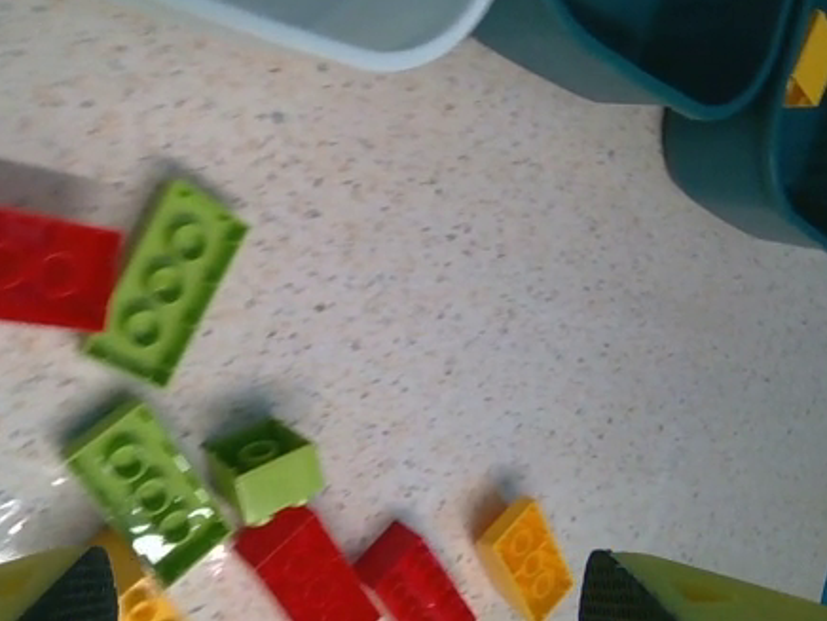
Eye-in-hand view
(1) For my lab report, what is the width of the lime green brick at (264, 468)?
A) 1.4 inches B) 2.9 inches C) 5.6 inches
Solution: A
